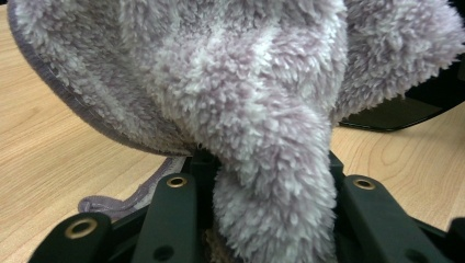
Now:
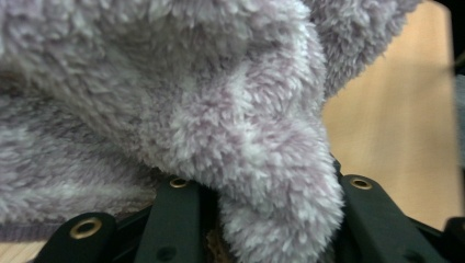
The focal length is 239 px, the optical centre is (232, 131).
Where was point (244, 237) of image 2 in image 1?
moved
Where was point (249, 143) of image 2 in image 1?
moved
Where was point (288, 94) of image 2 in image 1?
moved
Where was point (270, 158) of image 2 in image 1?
moved
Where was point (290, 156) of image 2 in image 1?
moved
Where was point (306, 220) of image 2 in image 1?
moved
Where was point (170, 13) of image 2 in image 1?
out of view
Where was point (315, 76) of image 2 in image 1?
moved
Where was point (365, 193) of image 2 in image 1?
on the gripper
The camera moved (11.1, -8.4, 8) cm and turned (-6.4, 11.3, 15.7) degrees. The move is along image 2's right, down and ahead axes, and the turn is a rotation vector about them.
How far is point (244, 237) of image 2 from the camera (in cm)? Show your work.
Same point in image 1: it moved, so can't triangulate
Estimated depth ~ 6.4 cm
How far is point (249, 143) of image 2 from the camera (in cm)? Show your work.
Same point in image 1: it moved, so can't triangulate
Estimated depth ~ 6.2 cm
